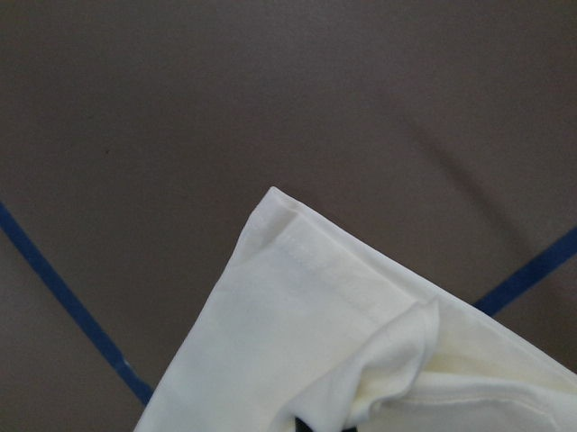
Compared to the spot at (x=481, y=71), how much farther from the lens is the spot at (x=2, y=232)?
From the camera, the spot at (x=2, y=232) is more distant than the spot at (x=481, y=71) by 1.8 inches.
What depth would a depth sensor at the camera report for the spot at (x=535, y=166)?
Along the camera's viewing axis, the spot at (x=535, y=166) is 7.6 inches out.
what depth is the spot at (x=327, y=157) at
From where the picture was taken, the spot at (x=327, y=157) is about 8.3 inches away.
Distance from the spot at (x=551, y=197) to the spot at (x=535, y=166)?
The 3D distance between the spot at (x=535, y=166) and the spot at (x=551, y=197) comes to 0.6 inches.
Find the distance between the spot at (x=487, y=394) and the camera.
The estimated depth of the spot at (x=487, y=394) from the camera is 7.5 inches.
